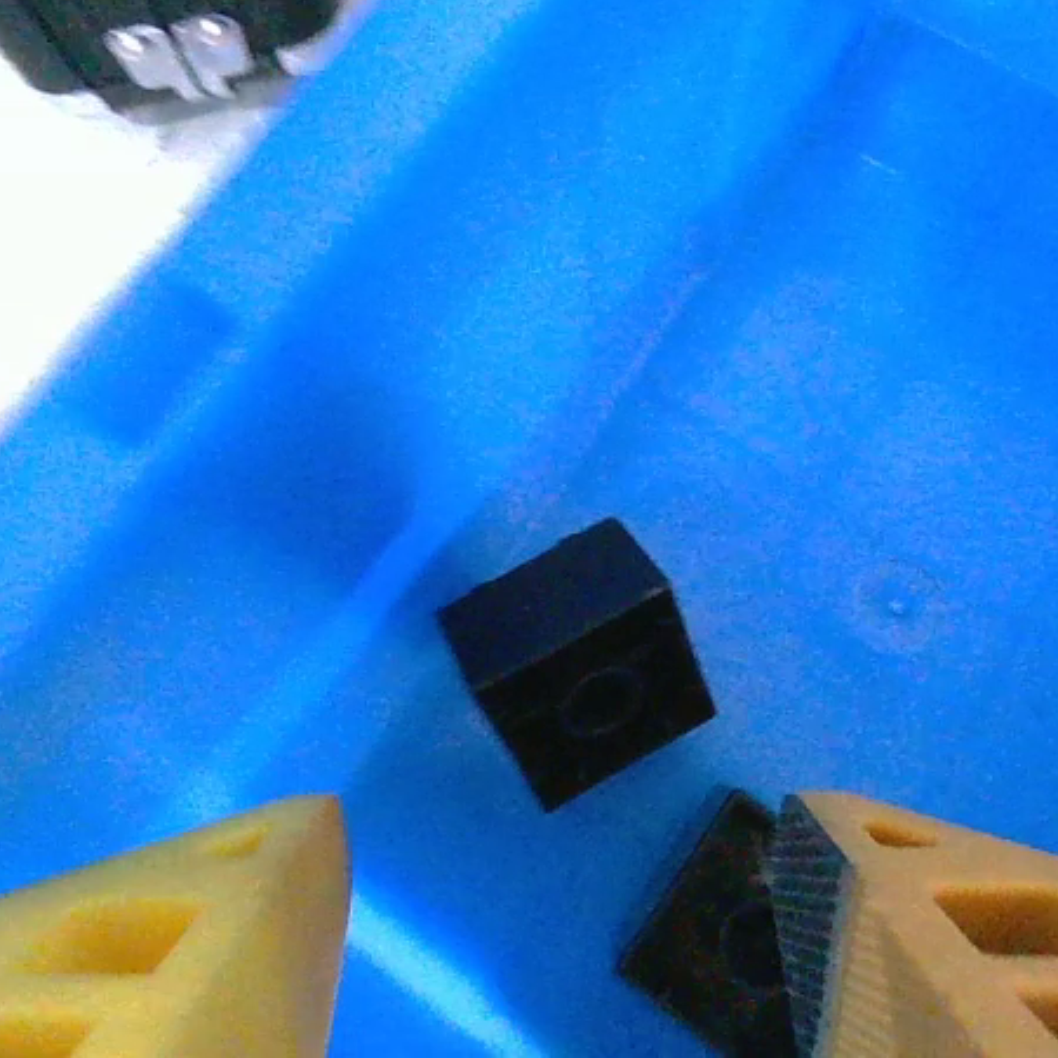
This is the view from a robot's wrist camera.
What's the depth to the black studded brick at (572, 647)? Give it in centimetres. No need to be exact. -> 13 cm.
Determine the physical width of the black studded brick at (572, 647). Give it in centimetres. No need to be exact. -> 3 cm.
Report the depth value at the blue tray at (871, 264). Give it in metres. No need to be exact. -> 0.18 m.
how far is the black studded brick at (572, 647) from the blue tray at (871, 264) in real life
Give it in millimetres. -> 102 mm.
